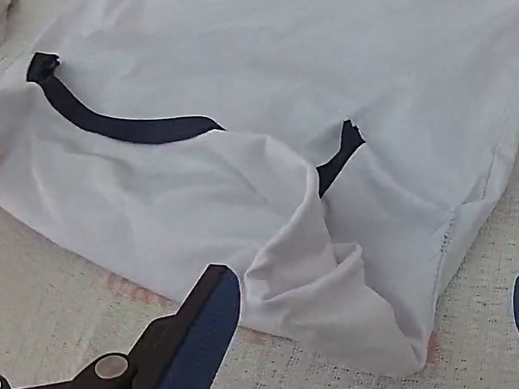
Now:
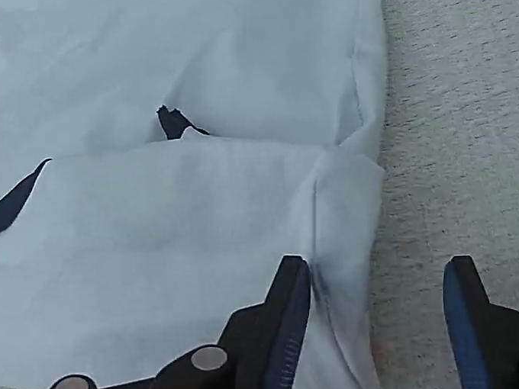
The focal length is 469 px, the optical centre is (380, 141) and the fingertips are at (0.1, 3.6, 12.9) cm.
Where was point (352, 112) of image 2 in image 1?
[479, 188]
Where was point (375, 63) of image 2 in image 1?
[507, 166]
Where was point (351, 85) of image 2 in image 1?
[486, 172]
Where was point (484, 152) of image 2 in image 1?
out of view
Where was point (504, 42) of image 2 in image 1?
out of view
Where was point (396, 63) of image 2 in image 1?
[515, 171]
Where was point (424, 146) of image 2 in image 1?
[513, 231]
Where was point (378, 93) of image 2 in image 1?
[502, 186]
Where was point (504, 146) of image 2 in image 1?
out of view
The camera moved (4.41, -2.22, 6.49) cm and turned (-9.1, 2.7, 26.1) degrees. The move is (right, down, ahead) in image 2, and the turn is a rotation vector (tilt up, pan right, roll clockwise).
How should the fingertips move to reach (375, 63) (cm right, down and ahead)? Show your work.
Match in image 1: (507, 166)
Lens distortion: small
Corrected for the turn = (507, 166) rotated by (9.1, -2.7, -26.1) degrees = (467, 40)
Parallax in x = 467 - 375 = 92 px
Pixels from centre = 467 - 380 = 87 px
Depth = (focal length * move right - pixels from centre * move ahead) / parallax = (469 * 4.41 - 87 * 6.49) / 92 = (2068.29 - 564.63) / 92 = 1503.66 / 92 = 16.3 cm
Right of the camera = (x - centre x) * depth / focal length = (375 - 380) * 16.3 / 469 = -0.2 cm
Down from the camera = (y - centre y) * depth / focal length = (63 - 141) * 16.3 / 469 = -2.7 cm
Offset = (right, down, depth) - fingertips = (-0.2, -2.7, 16.3) - (0.1, 3.6, 12.9) = (-0.3, -6.3, 3.4) cm
If I closed now, would that point be between the fingertips? no
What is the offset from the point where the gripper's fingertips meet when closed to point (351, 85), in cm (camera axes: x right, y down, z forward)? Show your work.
Match in image 1: (486, 172)
Lens distortion: small
Corrected for the turn = (486, 172) rotated by (9.1, -2.7, -26.1) degrees = (451, 55)
Parallax in x = 451 - 351 = 100 px
Pixels from centre = 451 - 380 = 71 px
Depth = (focal length * move right - pixels from centre * move ahead) / parallax = (469 * 4.41 - 71 * 6.49) / 100 = (2068.29 - 460.79) / 100 = 1607.5 / 100 = 16.1 cm
Right of the camera = (x - centre x) * depth / focal length = (351 - 380) * 16.1 / 469 = -1.0 cm
Down from the camera = (y - centre y) * depth / focal length = (85 - 141) * 16.1 / 469 = -1.9 cm
Offset = (right, down, depth) - fingertips = (-1.0, -1.9, 16.1) - (0.1, 3.6, 12.9) = (-1.1, -5.5, 3.2) cm
If I closed now, would that point be between the fingertips? no
